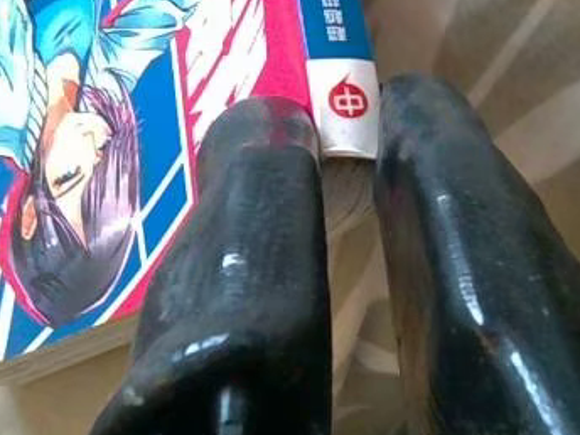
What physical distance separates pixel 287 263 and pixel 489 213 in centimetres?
2.0

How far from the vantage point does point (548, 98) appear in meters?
0.131

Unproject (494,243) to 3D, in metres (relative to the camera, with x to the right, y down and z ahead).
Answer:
(0.019, 0.002, 0.063)

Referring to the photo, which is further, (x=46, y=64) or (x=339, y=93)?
(x=46, y=64)

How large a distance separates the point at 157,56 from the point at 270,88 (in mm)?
52

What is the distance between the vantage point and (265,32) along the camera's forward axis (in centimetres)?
12.7

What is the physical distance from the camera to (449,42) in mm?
133

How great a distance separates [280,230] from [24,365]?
145 mm

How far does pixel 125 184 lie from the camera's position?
16.2cm

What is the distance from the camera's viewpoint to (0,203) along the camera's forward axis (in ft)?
0.666

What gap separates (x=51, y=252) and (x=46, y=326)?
0.019 m

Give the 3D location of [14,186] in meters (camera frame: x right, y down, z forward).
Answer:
(-0.080, -0.010, 0.201)

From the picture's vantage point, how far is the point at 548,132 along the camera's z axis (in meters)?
0.134

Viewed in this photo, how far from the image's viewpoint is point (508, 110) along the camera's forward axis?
5.25 inches

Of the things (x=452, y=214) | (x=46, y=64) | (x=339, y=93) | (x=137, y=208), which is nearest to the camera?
(x=452, y=214)

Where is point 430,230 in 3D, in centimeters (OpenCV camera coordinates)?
(1.4, 0.1, 6.6)

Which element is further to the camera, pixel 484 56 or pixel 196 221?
pixel 484 56

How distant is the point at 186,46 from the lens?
5.98 inches

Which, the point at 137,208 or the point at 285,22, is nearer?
the point at 285,22

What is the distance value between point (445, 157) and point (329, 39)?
0.183ft

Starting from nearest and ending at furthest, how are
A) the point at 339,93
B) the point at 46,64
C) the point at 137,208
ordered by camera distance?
the point at 339,93 < the point at 137,208 < the point at 46,64

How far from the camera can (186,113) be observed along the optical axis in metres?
0.147
